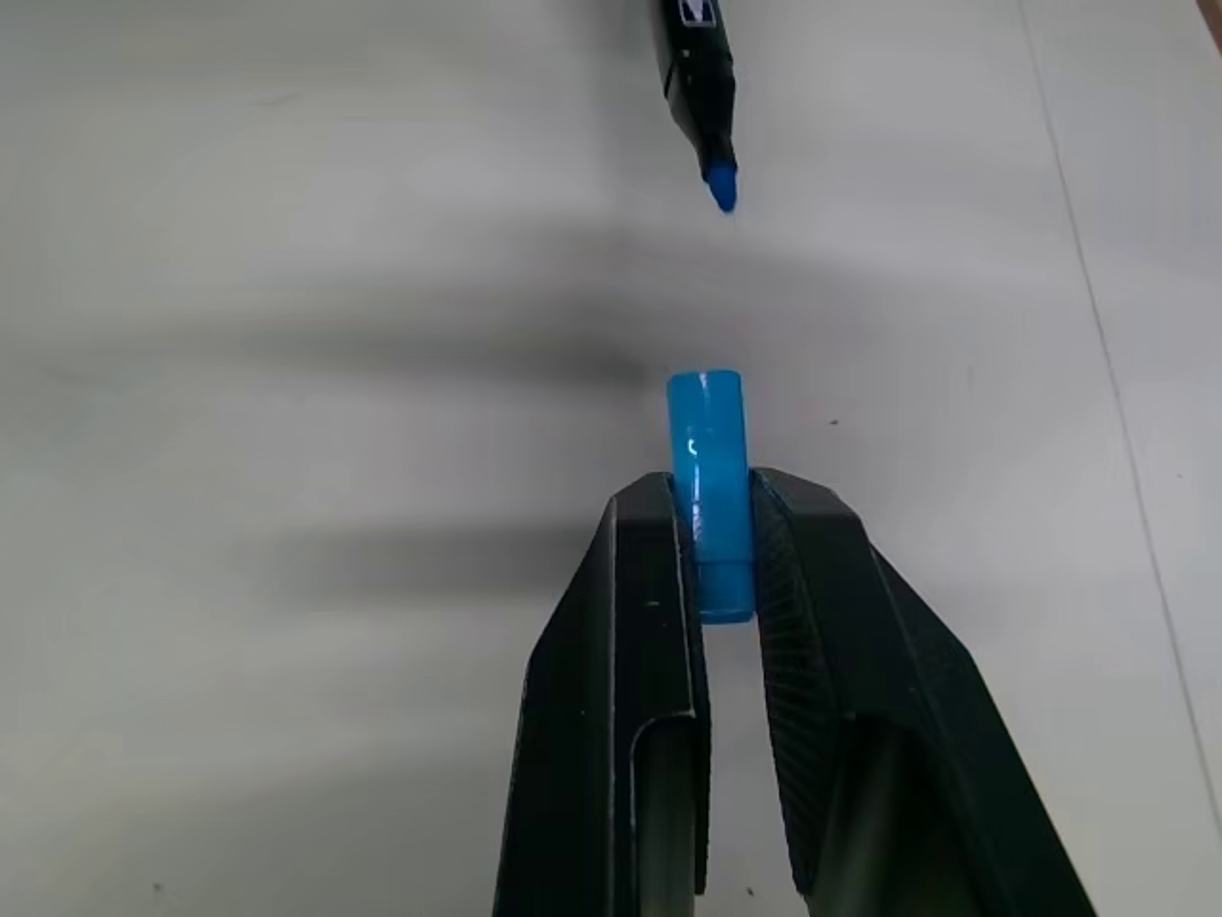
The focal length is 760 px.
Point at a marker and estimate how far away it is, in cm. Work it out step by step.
Pixel: (690, 29)
Edges: (670, 110), (734, 98)
Span in the image = √((734 − 670)² + (110 − 98)²) = 65 px
Actual span ≈ 1.4 cm
Distance = focal length × actual span / span in the image = 760 × 1.4 / 65 = 16.4 cm
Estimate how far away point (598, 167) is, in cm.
18.6
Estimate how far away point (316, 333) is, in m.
0.150
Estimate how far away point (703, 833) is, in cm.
6.6
